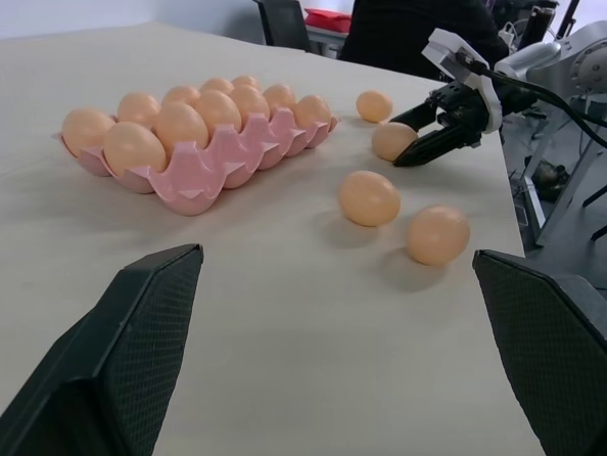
[request] distance camera pixel (404, 286)
[reply] 23.9 centimetres.
[request] For this image, determine the depth of pixel (426, 182).
[reply] 36.5 centimetres.
[request] Depth-wise, which is further back, pixel (500, 279) or pixel (456, 267)?
[reply] Pixel (456, 267).
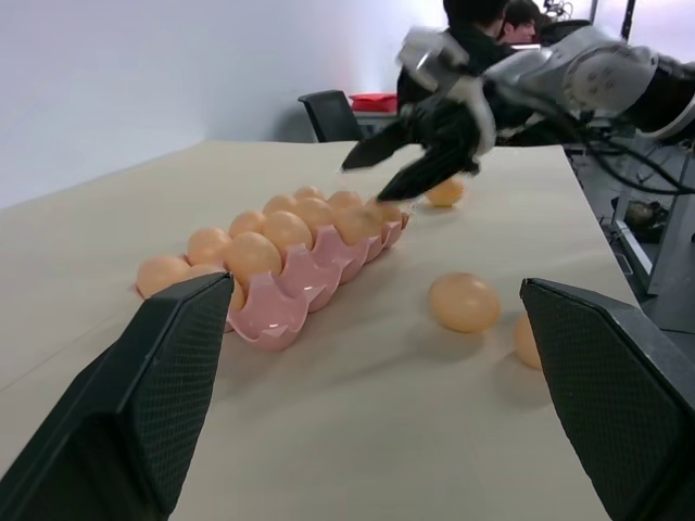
[request] distance camera pixel (627, 343)
[reply] 6.7 centimetres.
[request] For this image, determine the depth of pixel (238, 339).
[reply] 29.2 centimetres.
[request] Depth-wise, which is further back, pixel (280, 323) or pixel (364, 227)?
[reply] Pixel (364, 227).
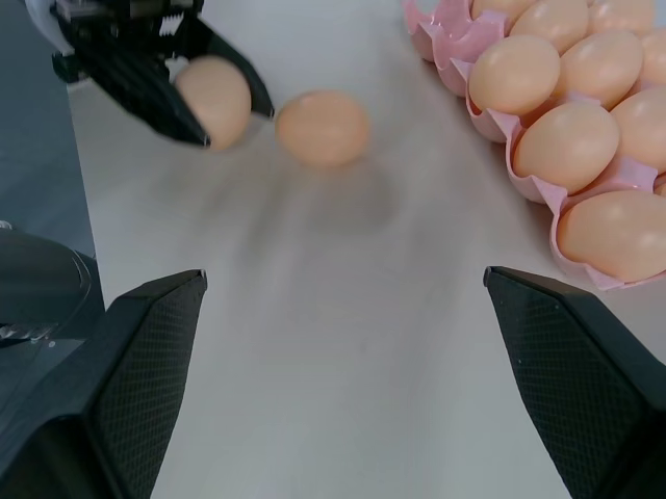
[request] distance camera pixel (488, 180)
[reply] 23.7 centimetres.
[request] For this image, determine the depth of pixel (569, 45).
[reply] 24.6 centimetres.
[request] Depth-wise, which is further back, pixel (507, 321) or pixel (191, 24)?
[reply] Pixel (191, 24).
